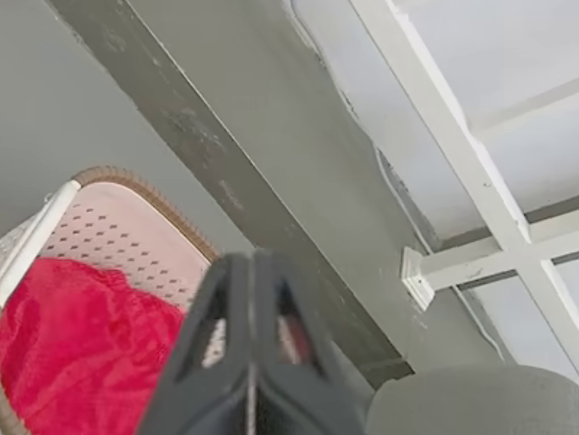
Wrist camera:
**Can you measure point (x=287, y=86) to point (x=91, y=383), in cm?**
55 centimeters

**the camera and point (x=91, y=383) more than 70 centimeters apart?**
No

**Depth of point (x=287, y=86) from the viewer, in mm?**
945 millimeters

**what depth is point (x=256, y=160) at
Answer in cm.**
81 centimeters

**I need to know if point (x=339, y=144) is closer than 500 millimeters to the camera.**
No

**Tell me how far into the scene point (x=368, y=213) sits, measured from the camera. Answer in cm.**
102 centimeters

